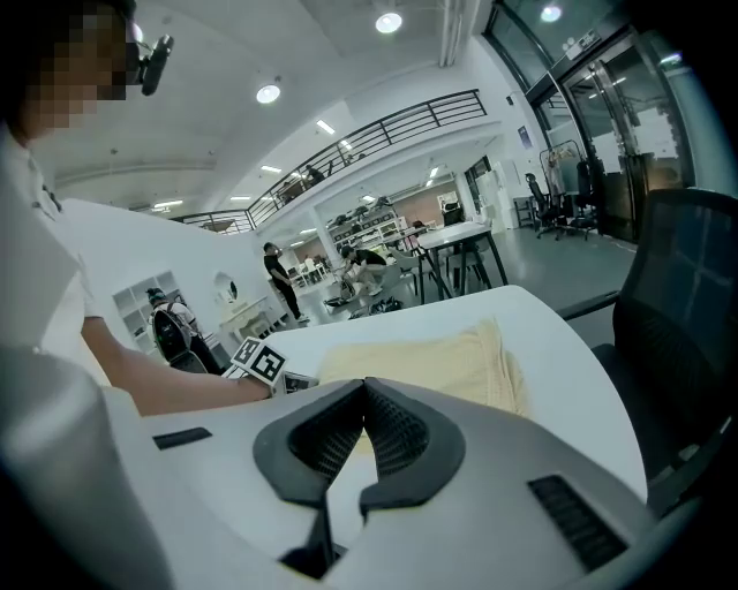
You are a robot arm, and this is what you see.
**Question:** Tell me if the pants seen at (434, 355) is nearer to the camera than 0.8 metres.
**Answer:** Yes.

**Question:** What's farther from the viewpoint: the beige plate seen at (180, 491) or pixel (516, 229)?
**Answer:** Can't see any beige plate.

